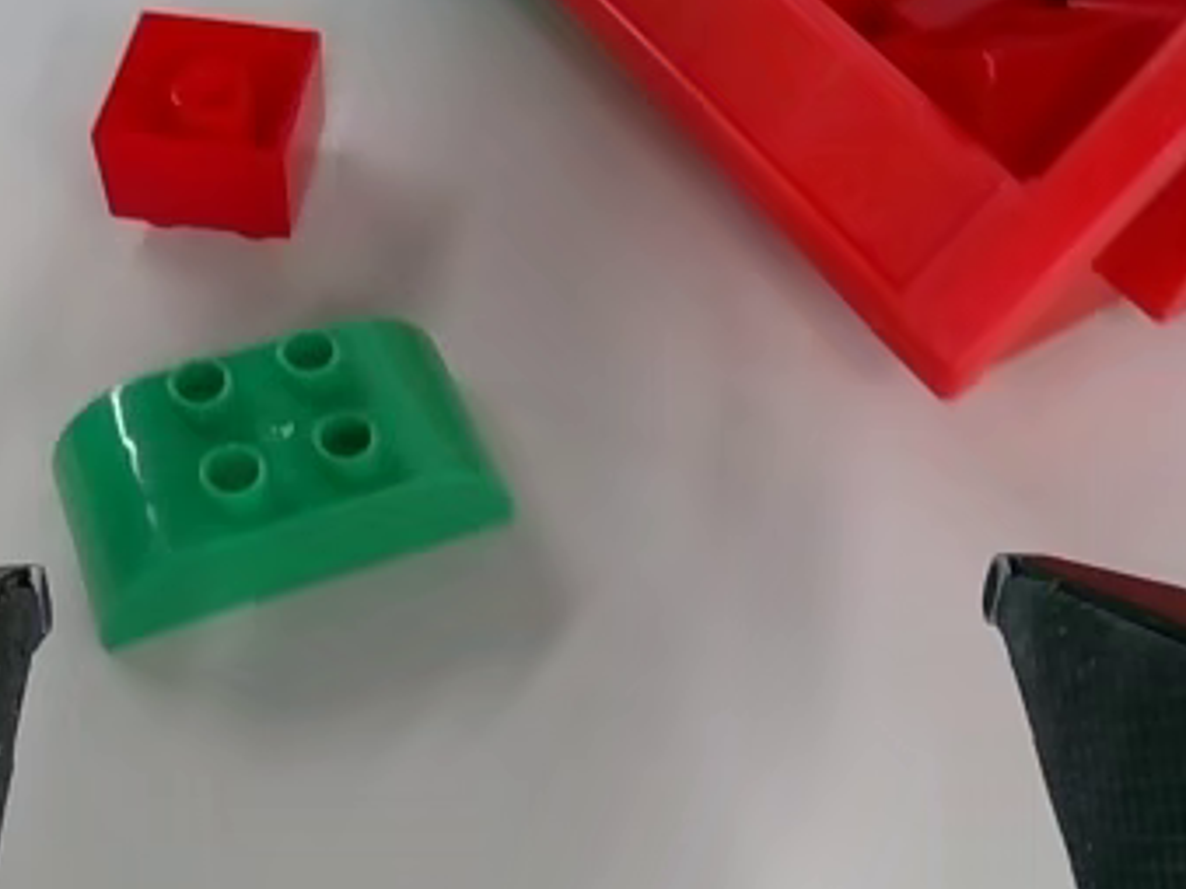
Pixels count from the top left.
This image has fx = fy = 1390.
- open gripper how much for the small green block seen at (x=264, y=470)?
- 3.5 cm, roughly.
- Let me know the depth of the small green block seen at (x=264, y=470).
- I'd estimate 18.7 cm.
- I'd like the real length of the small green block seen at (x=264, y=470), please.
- Approximately 5.7 cm.
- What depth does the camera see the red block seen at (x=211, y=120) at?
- Around 22.4 cm.
